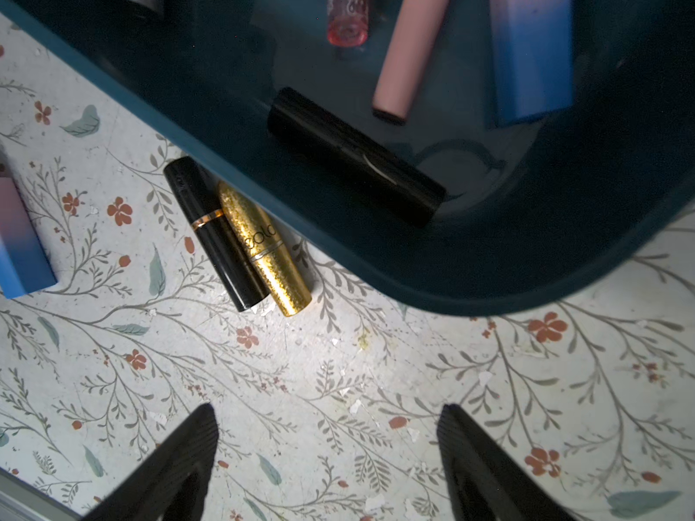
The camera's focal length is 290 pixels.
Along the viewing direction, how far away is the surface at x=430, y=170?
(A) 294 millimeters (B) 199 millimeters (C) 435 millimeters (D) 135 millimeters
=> D
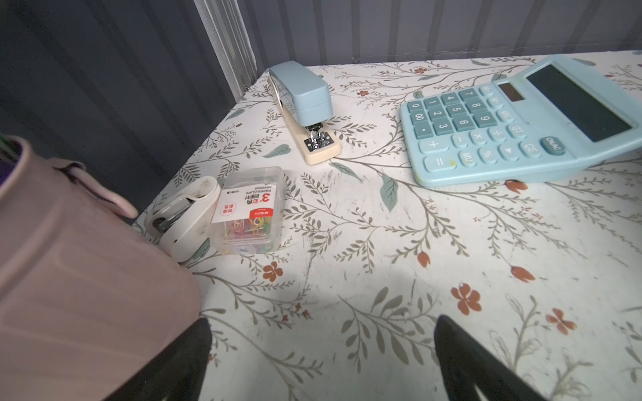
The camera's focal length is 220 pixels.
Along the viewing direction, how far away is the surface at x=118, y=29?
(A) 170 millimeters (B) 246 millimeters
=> B
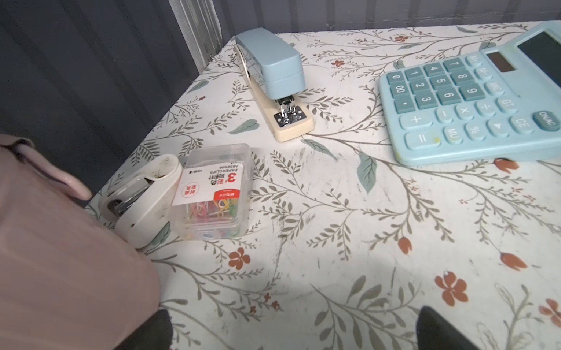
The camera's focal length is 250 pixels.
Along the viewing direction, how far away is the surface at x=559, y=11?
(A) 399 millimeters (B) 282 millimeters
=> B
